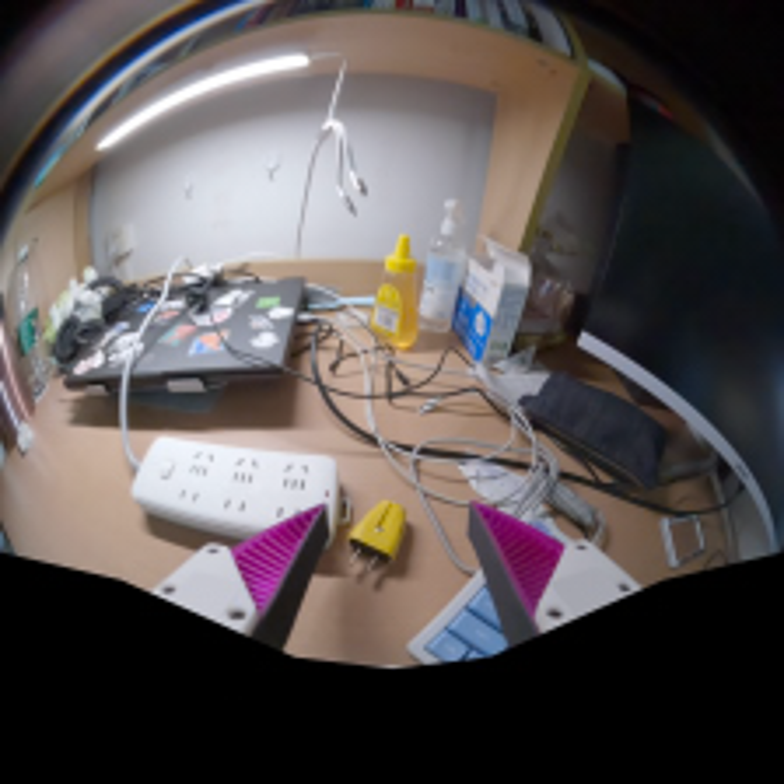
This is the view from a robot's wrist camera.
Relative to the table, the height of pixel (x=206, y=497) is 2.9 centimetres.
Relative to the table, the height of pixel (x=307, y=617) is 0.0 centimetres.
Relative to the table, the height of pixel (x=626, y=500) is 0.0 centimetres.
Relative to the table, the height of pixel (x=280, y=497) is 2.9 centimetres.
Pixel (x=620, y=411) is 5.9 centimetres above the table.
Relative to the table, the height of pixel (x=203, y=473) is 3.0 centimetres.
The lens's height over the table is 22.2 centimetres.
